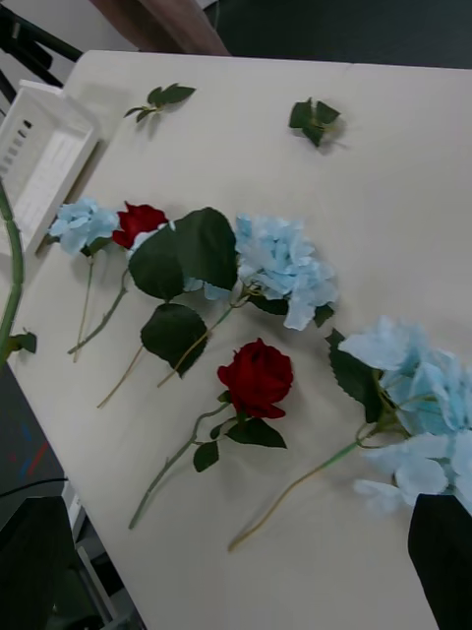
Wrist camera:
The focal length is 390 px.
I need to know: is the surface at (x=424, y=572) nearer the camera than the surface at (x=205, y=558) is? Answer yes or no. yes
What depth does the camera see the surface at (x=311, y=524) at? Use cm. about 37.7 centimetres
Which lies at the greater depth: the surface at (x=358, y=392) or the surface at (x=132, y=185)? the surface at (x=132, y=185)
